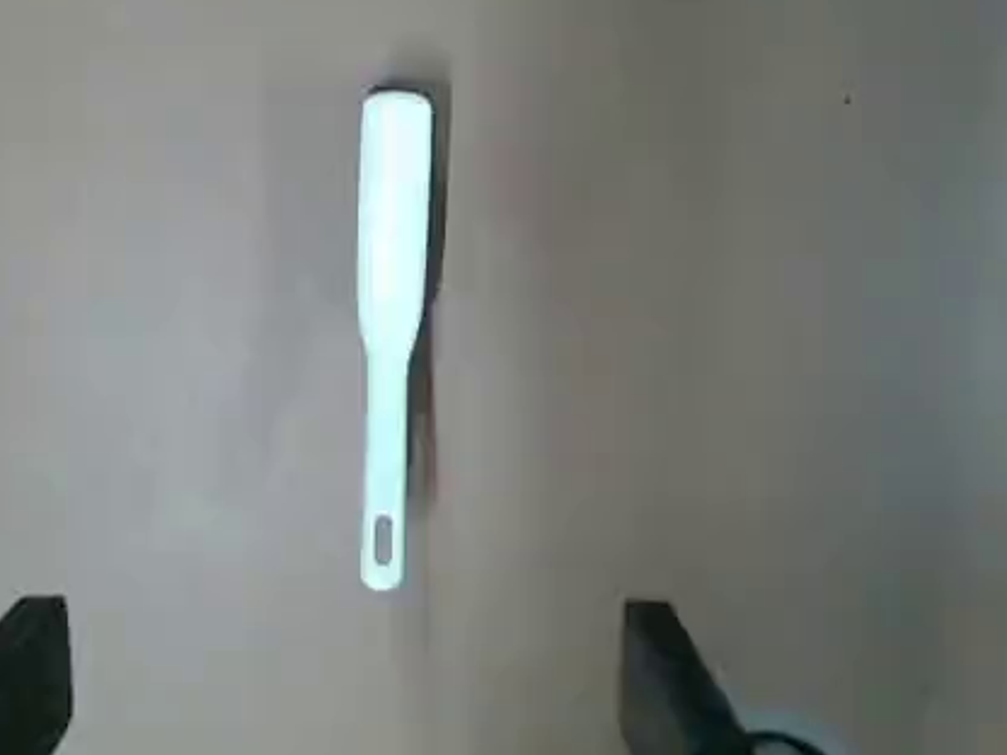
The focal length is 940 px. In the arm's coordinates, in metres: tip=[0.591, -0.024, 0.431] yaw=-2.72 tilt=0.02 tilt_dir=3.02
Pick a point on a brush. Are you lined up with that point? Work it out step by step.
Brush: at (390, 327)
Where the gripper would land: (385, 307)
Gap right in the picture ≈ 0.004 m
Gap up in the picture ≈ -0.011 m
Picture right, in the arm's axes = (cos(yaw), sin(yaw)) = (cos(-2.72), sin(-2.72)) = (-0.912, -0.409)
Picture up, in the arm's axes = (-sin(yaw), cos(yaw)) = (0.409, -0.912)
Move = gap right × picture right + gap up × picture up = 0.004 × (-0.912, -0.409) + (-0.011) × (0.409, -0.912) = (-0.008, 0.008) m
New position = tip + move = (0.591, -0.024) + (-0.008, 0.008) = (0.583, -0.016) m
Distance to move = √((-0.008)² + 0.008²) = 0.011 m
Lined up (within 0.02 m)? 0.011 < 0.02, so yes
